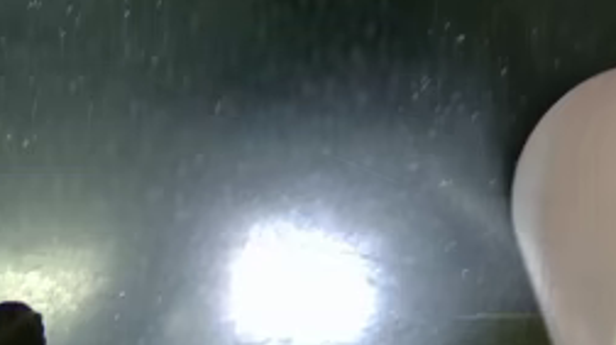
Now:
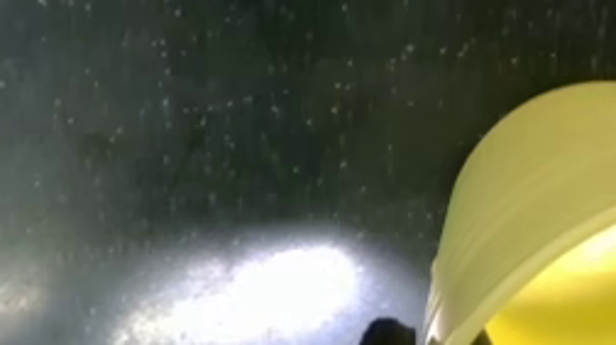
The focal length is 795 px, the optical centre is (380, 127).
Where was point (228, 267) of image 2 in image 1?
out of view
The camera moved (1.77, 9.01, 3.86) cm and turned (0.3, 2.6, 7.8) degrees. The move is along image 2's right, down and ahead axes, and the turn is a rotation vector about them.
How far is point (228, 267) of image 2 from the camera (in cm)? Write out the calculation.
In image 1: out of view, so can't triangulate
Estimated depth ≈ 15.1 cm
